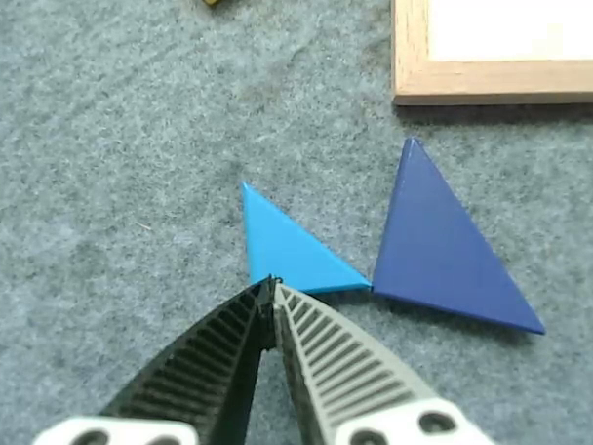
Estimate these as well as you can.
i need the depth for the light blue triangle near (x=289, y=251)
126mm
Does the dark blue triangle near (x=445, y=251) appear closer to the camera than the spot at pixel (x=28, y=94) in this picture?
Yes
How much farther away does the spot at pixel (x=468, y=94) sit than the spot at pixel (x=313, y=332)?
26mm
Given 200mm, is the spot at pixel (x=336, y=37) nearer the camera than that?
Yes
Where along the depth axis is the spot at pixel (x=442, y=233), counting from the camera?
123mm
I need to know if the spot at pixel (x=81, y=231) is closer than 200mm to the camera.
Yes
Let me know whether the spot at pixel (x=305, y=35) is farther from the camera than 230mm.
No
